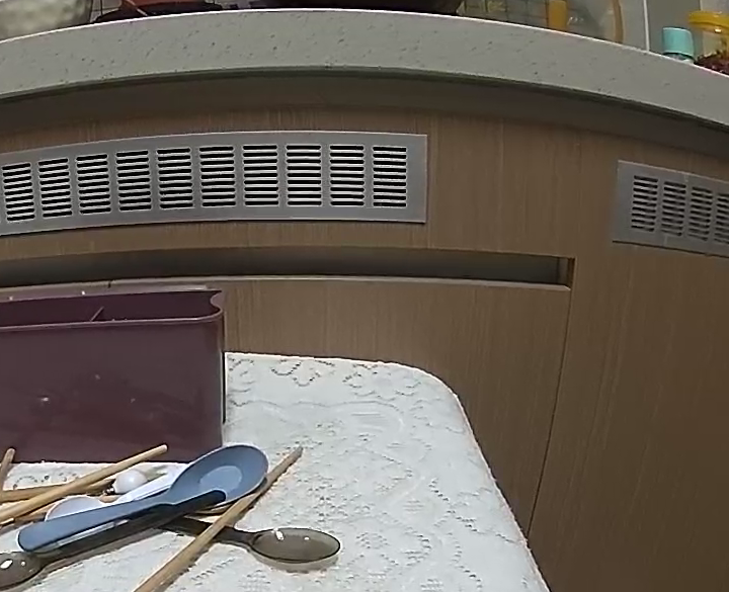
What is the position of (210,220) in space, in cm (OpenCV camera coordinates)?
(-13.5, -7.0, 54.7)

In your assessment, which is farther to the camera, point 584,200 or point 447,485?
point 584,200

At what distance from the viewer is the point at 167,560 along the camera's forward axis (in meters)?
0.306

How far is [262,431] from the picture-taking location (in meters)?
0.462

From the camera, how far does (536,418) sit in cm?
62.9

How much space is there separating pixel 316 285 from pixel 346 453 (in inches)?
7.31

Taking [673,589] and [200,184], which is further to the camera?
[673,589]

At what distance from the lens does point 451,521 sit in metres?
0.364

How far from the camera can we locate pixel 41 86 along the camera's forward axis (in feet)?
1.559

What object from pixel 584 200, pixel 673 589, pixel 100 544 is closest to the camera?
pixel 100 544

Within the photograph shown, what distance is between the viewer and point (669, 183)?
1.921 feet

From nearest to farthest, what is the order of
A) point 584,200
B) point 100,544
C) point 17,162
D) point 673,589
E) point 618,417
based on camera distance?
point 100,544 → point 17,162 → point 584,200 → point 618,417 → point 673,589

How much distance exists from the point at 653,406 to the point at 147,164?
1.890ft

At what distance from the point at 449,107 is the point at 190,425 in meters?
0.356

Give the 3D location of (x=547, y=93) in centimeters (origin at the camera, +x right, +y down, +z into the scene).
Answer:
(17.7, -19.3, 55.2)

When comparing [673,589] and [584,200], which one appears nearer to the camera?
[584,200]

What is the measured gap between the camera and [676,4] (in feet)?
3.202

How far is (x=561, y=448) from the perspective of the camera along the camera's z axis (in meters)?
0.643

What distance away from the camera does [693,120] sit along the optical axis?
565 mm

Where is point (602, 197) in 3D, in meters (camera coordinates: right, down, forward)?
(0.237, -0.104, 0.583)

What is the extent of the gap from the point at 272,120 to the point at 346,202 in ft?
0.319

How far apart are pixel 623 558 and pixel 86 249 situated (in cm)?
71.4

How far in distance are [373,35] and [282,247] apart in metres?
0.208
